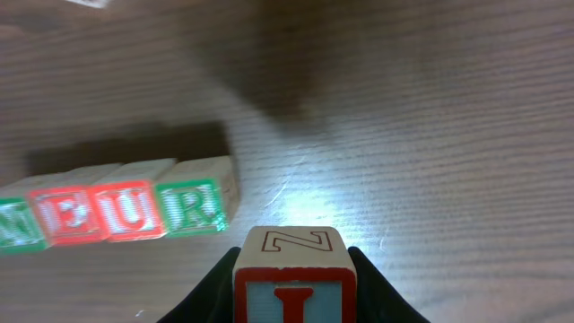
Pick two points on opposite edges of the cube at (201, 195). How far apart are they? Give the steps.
True size ≈ 4.0 cm
Edge pixels: (158, 203), (238, 190)
Size in pixels = sqrt((238 - 158)^2 + (203 - 190)^2) = 81 px
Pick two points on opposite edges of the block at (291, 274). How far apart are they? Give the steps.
True size ≈ 2.9 cm
Edge pixels: (233, 274), (355, 274)
Size in pixels = 355 - 233 = 122 px
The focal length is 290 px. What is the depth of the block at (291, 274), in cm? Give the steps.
Depth = focal length * true size / size in pixels = 290 * 2.9 / 122 = 6.9 cm
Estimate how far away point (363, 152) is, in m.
0.151
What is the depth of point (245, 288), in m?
0.070
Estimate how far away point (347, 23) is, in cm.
13.1
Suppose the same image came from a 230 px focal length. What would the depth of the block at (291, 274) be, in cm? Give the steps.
Depth = focal length * true size / size in pixels = 230 * 2.9 / 122 = 5.5 cm
